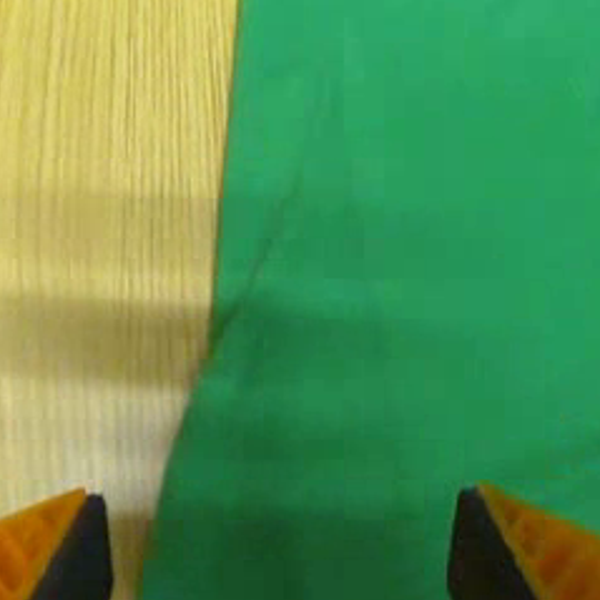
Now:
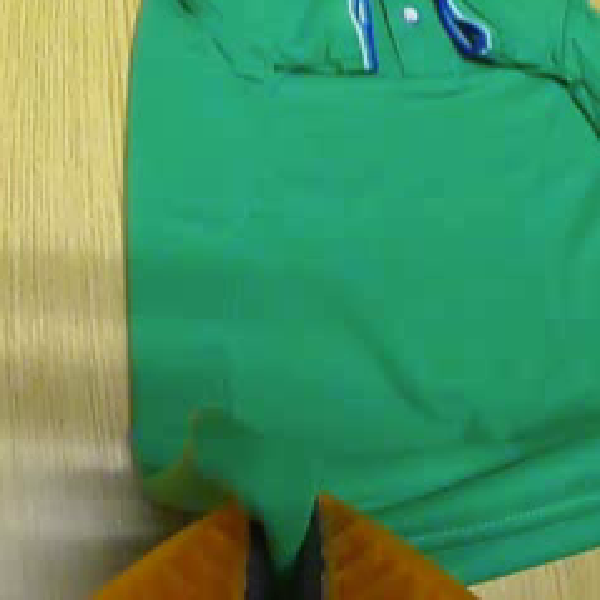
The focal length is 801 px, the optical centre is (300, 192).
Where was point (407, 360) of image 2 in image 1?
[518, 53]
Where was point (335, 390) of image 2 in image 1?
[448, 70]
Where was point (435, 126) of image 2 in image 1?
out of view
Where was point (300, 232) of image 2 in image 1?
out of view
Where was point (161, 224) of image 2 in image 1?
out of view
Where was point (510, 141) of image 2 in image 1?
out of view
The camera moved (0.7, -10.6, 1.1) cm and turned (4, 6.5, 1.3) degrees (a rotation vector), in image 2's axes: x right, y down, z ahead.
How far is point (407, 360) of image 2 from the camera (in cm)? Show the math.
Match in image 1: (518, 53)
Lens distortion: too large to triangulate
Estimated depth ≈ 27.7 cm
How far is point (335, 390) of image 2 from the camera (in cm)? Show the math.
Match in image 1: (448, 70)
Lens distortion: too large to triangulate
Estimated depth ≈ 26.5 cm
